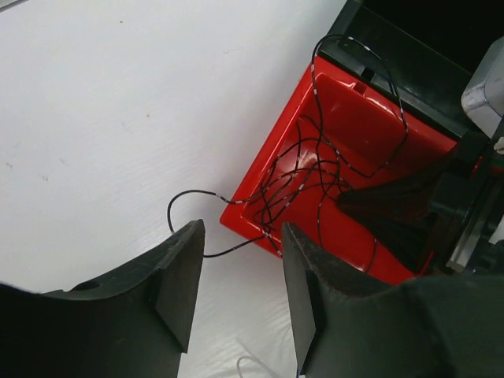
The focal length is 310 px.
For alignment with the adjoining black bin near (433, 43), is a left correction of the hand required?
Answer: No.
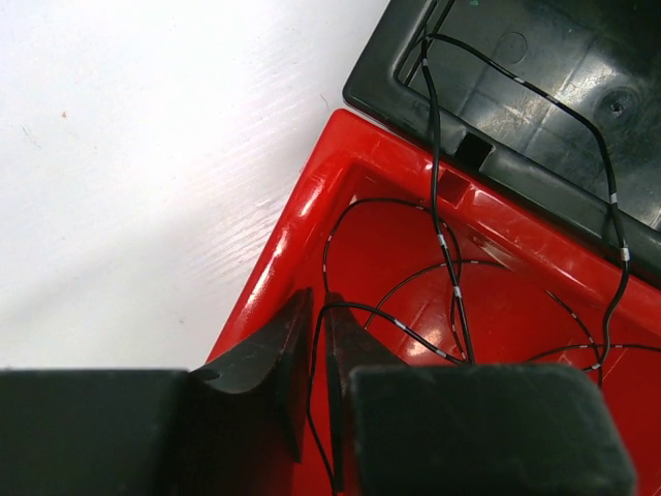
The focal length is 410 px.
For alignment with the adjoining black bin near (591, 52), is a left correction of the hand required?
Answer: No.
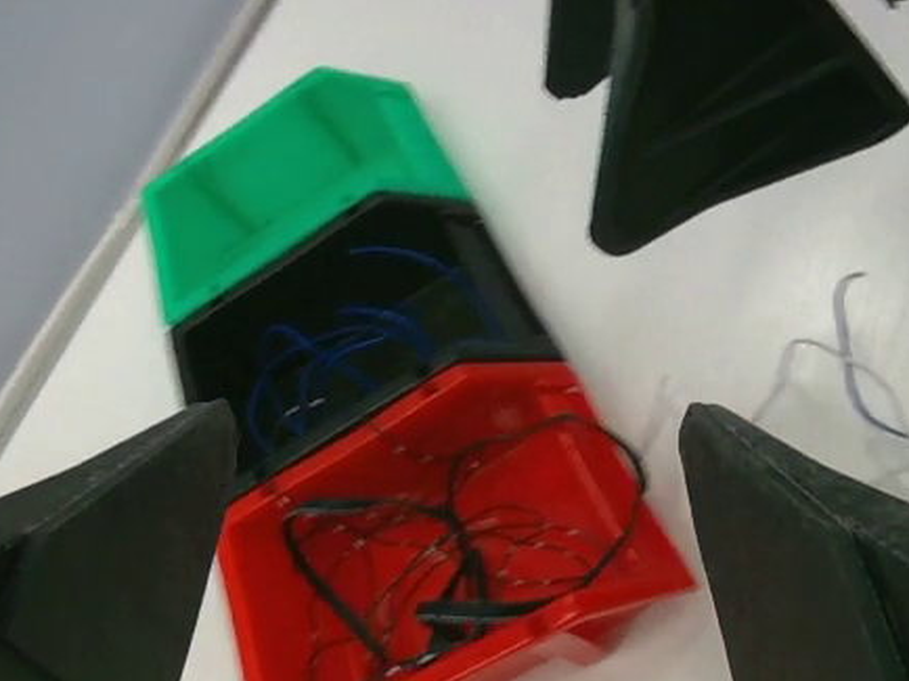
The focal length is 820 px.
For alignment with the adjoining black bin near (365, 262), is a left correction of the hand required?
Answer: Yes.
